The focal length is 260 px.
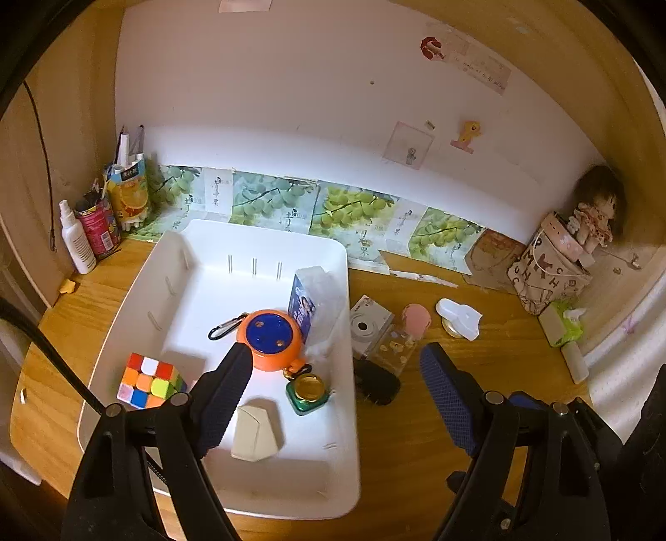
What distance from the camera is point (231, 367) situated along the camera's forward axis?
0.289ft

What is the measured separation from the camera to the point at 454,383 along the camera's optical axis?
0.076 m

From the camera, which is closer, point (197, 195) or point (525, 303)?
point (197, 195)

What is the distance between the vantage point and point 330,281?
0.283 m

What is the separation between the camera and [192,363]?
0.855ft

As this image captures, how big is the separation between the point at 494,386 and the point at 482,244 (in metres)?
0.332

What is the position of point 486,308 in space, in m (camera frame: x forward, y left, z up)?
(0.461, -0.316, -0.063)

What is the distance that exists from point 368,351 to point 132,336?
0.285 meters

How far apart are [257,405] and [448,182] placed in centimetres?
46.8

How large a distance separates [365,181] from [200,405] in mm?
427

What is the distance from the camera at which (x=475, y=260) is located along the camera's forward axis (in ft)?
1.833

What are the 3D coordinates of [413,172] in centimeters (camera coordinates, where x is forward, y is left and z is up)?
(41.1, -14.0, 18.6)

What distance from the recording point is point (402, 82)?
0.969 feet

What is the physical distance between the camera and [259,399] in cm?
25.5

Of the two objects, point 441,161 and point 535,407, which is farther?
point 441,161

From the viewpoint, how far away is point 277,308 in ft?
1.137

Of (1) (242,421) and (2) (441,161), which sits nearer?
(1) (242,421)

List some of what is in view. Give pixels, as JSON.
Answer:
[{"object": "bin", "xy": [267, 500]}]
